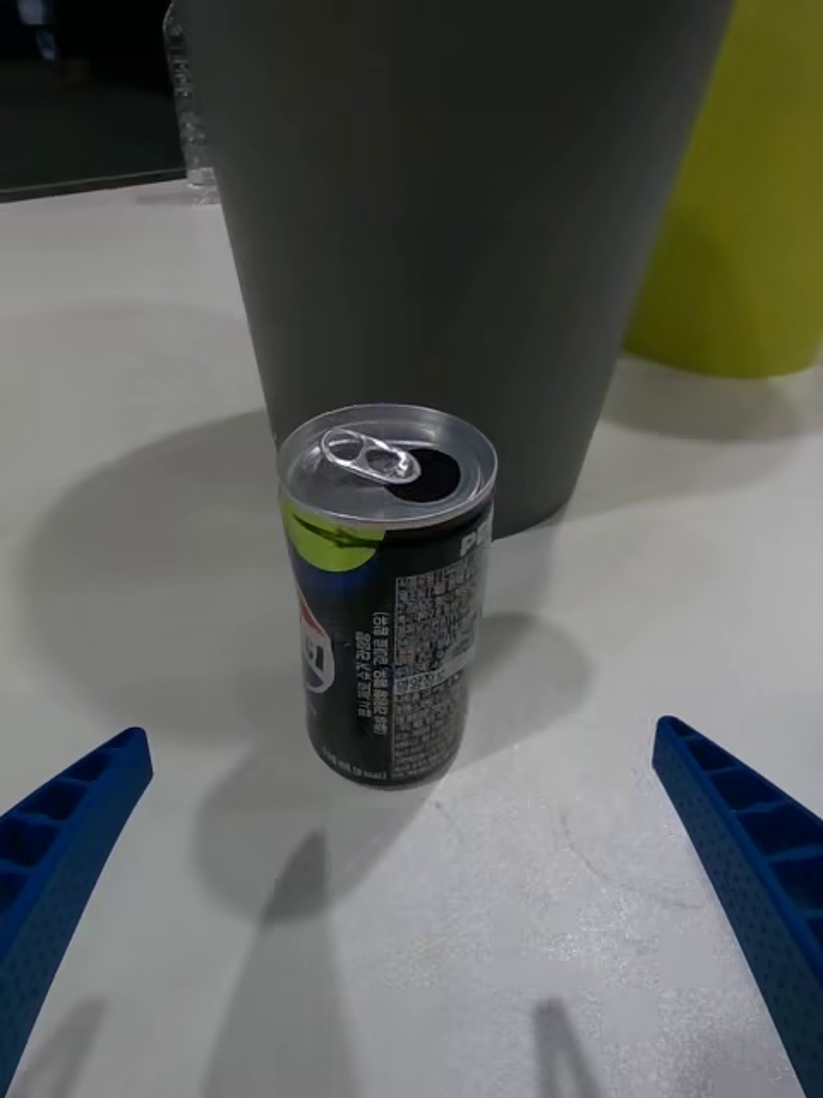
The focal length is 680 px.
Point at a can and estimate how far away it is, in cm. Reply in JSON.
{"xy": [390, 539], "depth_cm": 14.5}
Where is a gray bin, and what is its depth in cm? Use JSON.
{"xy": [496, 218], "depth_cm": 20.1}
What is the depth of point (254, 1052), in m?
0.154
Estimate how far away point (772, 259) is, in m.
0.384
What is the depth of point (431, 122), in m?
0.182
